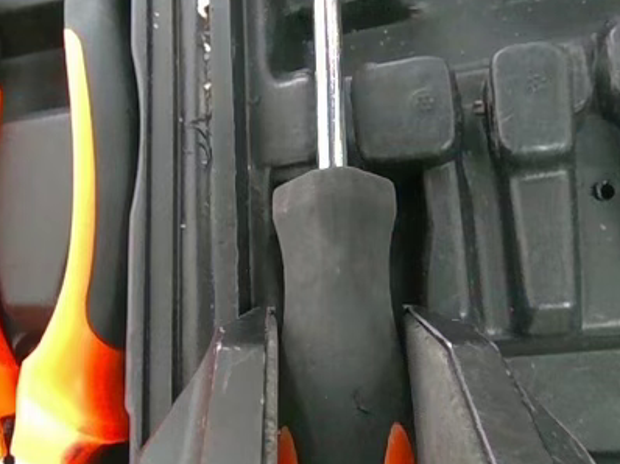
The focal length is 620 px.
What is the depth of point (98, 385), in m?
0.11
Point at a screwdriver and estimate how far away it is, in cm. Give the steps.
Position in the image: (343, 383)
Edge pixels: (284, 289), (388, 285)
Apparent size = √((388 − 284)² + (289 − 285)²) = 104 px
Actual size ≈ 1.5 cm
Depth = focal length × actual size ÷ apparent size = 620 × 1.5 ÷ 104 = 8.9 cm
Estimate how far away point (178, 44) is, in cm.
11.5
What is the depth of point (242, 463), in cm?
6.1
